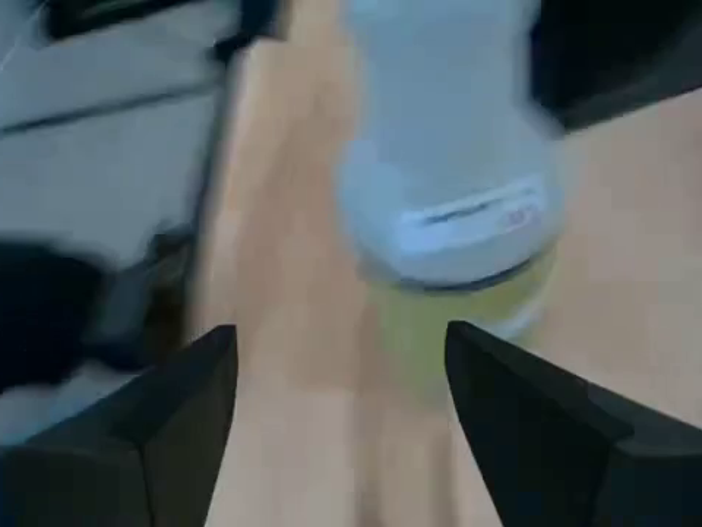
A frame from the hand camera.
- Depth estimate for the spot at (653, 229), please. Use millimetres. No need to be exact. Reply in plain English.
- Seen from the camera, the spot at (653, 229) lies at a depth of 256 mm.
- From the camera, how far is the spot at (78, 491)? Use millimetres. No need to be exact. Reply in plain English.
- In camera coordinates, the spot at (78, 491) has a depth of 40 mm.
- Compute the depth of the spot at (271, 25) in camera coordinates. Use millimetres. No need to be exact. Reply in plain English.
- The distance from the camera to the spot at (271, 25) is 435 mm.
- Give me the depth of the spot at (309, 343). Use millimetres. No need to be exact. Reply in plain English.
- In this image, the depth of the spot at (309, 343) is roughly 252 mm.
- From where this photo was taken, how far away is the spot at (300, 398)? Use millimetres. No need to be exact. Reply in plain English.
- The scene depth at the spot at (300, 398) is 236 mm.
